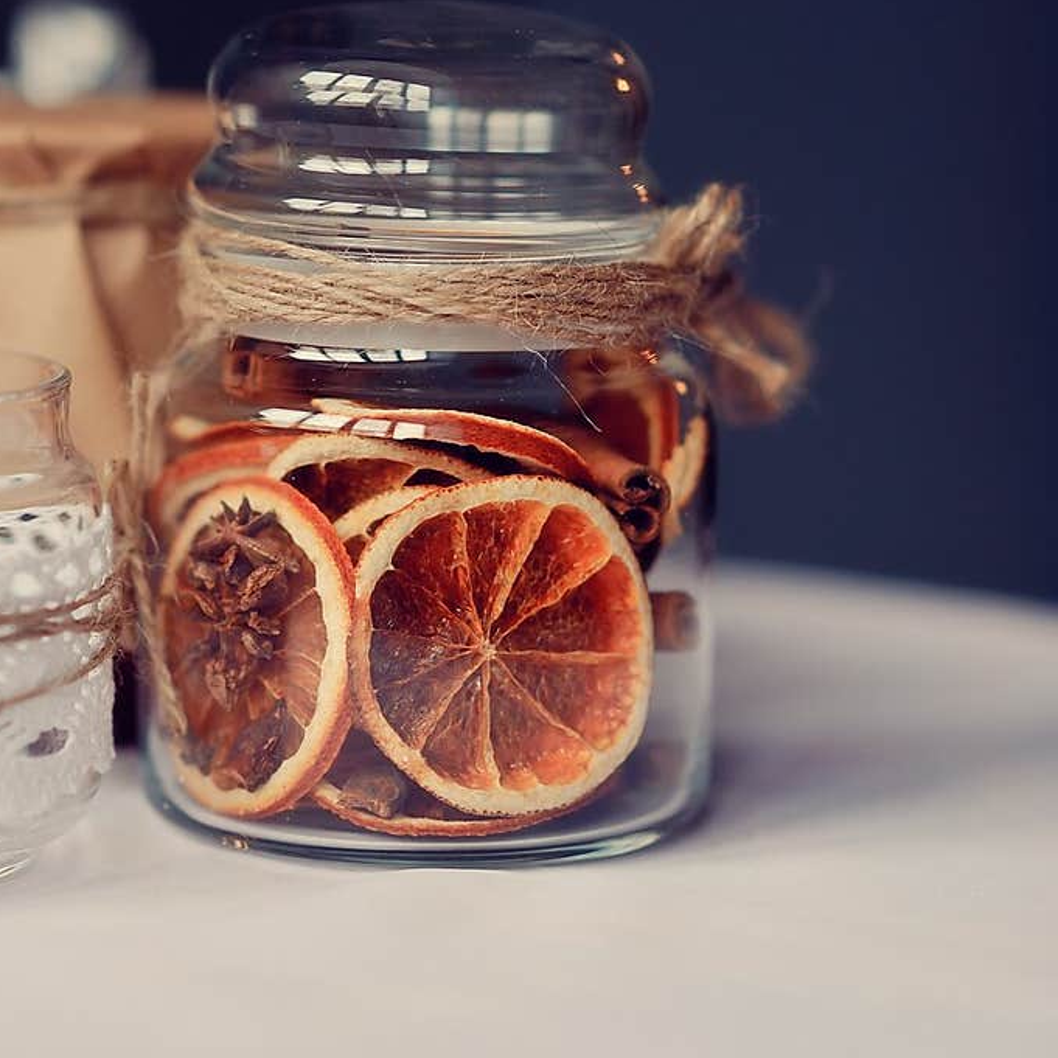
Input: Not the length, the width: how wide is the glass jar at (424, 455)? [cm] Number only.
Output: 10.5
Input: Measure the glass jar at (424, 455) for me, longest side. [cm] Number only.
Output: 16.0
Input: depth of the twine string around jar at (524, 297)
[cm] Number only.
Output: 64.5
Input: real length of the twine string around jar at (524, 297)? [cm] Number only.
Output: 11.9
